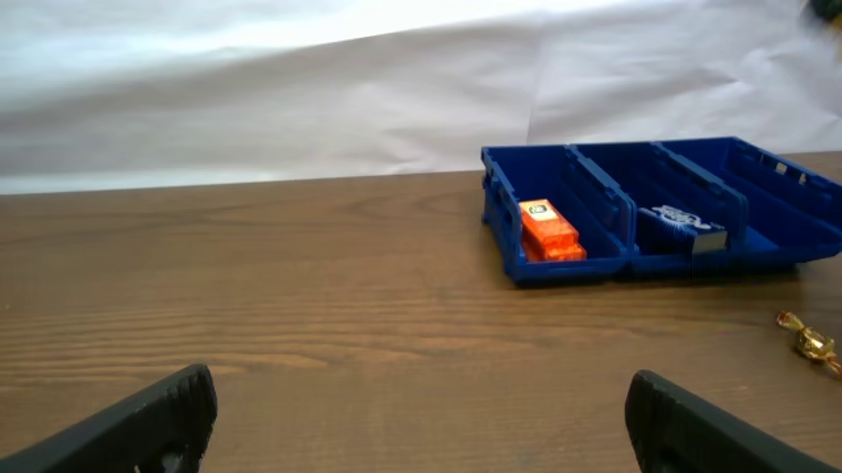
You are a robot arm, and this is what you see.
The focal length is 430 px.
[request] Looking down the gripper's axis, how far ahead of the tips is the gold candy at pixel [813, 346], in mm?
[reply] 188 mm or so.
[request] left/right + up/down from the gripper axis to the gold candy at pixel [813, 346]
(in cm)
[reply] You'd move 28.1 cm to the right and 13.4 cm down.
